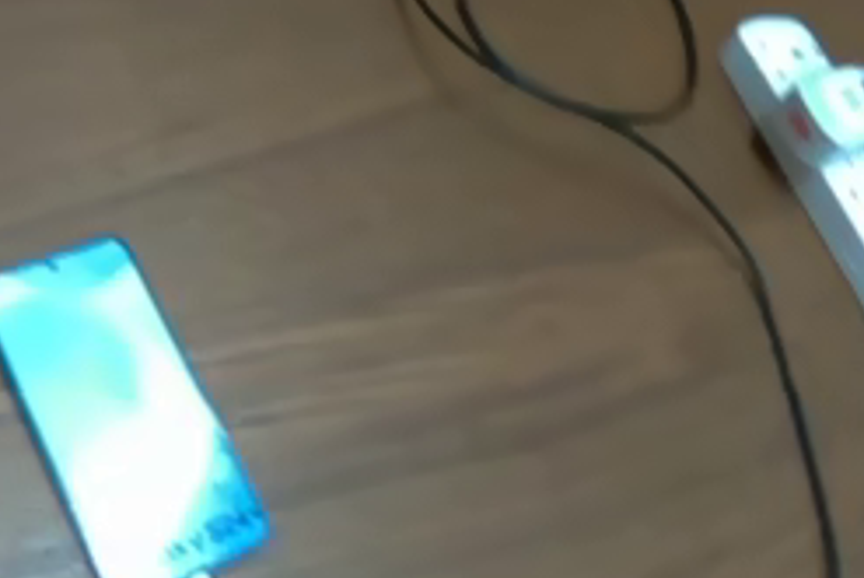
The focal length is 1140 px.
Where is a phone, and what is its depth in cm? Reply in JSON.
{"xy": [155, 488], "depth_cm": 48.4}
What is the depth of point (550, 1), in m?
0.692
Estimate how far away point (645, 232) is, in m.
0.637
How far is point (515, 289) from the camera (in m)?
0.594
